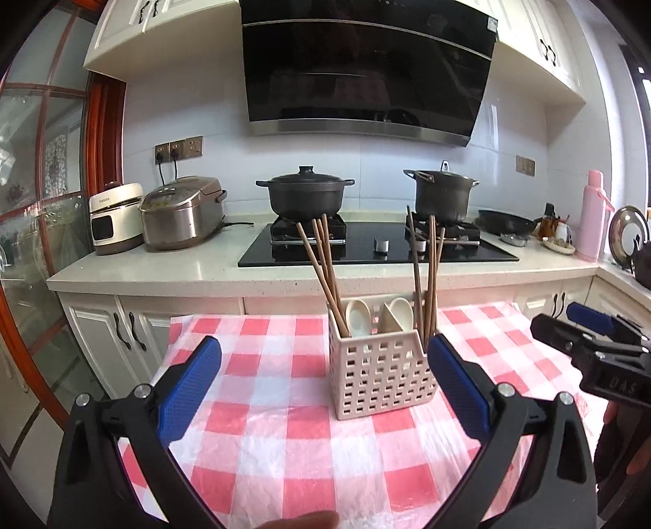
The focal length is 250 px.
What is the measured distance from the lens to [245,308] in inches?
21.23

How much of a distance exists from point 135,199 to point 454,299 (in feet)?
3.56

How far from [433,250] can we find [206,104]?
108.9 centimetres

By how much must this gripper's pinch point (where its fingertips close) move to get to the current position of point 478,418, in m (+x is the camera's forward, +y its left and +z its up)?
(-0.069, -0.052, -0.016)

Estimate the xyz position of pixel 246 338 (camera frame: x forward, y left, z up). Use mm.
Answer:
(464, 153, -139)

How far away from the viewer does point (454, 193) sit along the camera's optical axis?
2.250 ft

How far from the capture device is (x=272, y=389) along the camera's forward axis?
1.134 ft

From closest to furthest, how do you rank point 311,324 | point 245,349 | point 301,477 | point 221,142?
1. point 301,477
2. point 245,349
3. point 311,324
4. point 221,142

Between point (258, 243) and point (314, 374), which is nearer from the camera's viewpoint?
point (314, 374)

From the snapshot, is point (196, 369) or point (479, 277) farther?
point (479, 277)

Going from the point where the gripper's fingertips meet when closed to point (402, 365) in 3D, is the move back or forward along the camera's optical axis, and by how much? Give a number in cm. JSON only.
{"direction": "forward", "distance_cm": 13.1}

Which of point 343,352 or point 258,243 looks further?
point 258,243

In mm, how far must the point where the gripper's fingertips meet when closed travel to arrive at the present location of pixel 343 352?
122

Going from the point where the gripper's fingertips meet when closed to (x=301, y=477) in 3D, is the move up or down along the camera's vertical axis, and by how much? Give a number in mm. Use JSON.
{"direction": "down", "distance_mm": 202}

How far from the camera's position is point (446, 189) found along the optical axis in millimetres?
686

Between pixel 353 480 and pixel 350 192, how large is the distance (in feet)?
3.29

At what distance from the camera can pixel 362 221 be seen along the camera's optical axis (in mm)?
992

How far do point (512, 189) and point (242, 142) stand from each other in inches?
54.33

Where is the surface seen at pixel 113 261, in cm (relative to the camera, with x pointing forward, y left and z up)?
(61.8, 70.2, 2.2)

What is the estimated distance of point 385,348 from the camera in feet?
0.82

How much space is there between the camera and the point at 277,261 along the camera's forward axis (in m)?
0.57

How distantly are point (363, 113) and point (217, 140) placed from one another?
0.61 metres

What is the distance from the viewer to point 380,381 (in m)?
0.27

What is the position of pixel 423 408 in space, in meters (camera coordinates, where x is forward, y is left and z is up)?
(0.299, -0.141, -0.201)

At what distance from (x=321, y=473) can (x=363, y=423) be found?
9.4cm

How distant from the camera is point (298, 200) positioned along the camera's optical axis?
0.67m

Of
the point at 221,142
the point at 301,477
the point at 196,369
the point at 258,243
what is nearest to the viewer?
the point at 196,369
